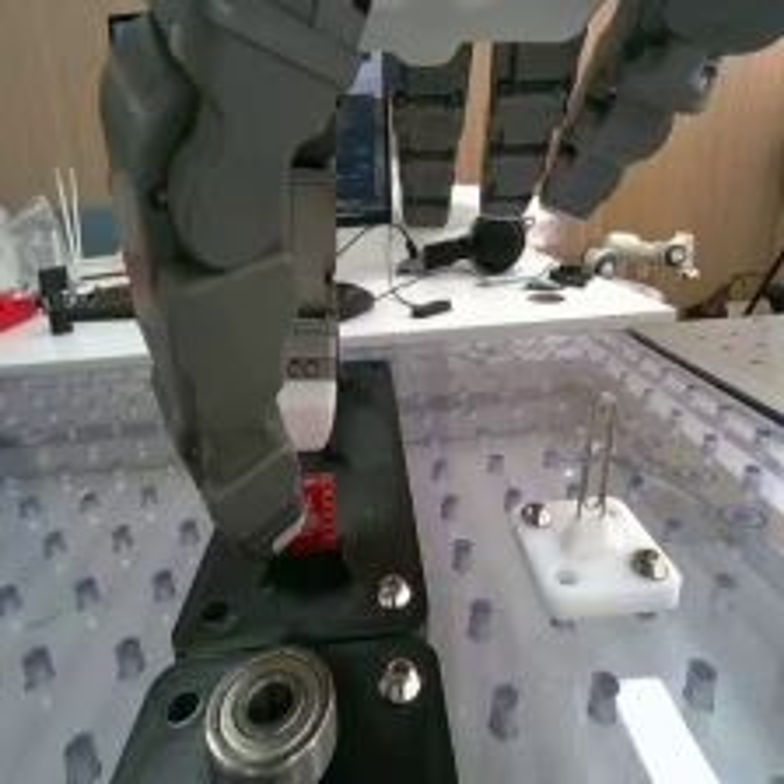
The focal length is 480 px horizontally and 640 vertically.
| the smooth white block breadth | 39 millimetres. |
